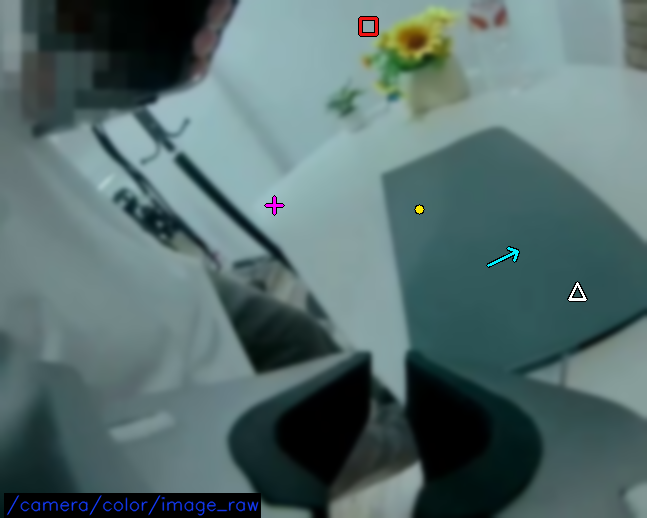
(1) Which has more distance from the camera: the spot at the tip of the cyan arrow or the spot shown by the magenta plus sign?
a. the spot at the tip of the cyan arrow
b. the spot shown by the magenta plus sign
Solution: b
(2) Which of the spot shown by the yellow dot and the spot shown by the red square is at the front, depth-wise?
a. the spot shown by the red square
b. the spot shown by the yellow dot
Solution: b
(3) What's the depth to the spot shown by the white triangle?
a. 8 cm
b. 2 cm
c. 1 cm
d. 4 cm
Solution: a
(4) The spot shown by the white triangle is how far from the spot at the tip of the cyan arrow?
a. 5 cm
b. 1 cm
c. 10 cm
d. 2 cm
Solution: a
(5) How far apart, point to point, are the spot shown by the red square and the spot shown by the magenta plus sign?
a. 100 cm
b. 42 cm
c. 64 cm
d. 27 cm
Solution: c
